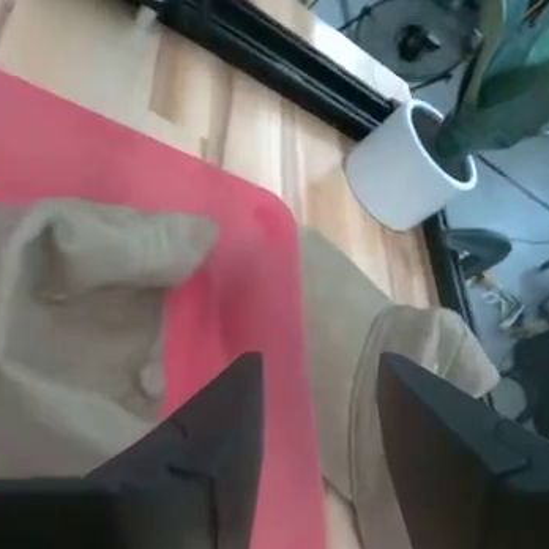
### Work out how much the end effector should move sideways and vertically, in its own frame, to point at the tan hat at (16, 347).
left by 10.4 centimeters and down by 2.8 centimeters

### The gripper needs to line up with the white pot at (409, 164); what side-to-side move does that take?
right by 9.8 centimeters

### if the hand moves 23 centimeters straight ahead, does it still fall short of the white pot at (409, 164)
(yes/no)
yes

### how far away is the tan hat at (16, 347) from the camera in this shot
approx. 18.1 centimeters

